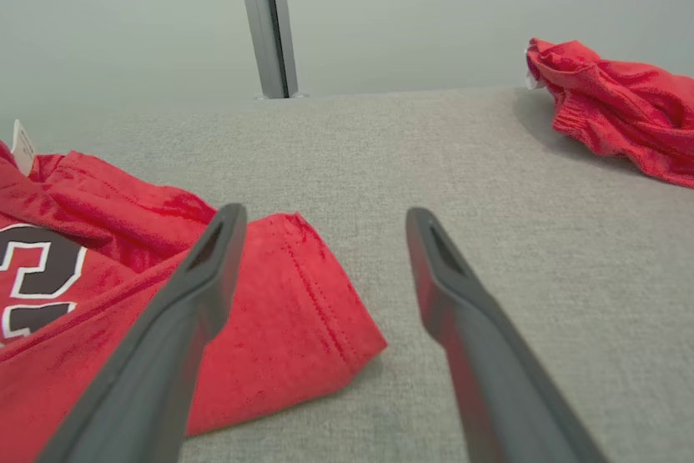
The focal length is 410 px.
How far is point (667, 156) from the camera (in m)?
0.26
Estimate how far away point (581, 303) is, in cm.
18.9
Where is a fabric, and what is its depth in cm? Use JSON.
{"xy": [676, 292], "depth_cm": 19.1}
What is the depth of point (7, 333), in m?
0.17
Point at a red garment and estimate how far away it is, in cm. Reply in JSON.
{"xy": [643, 114], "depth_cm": 25.4}
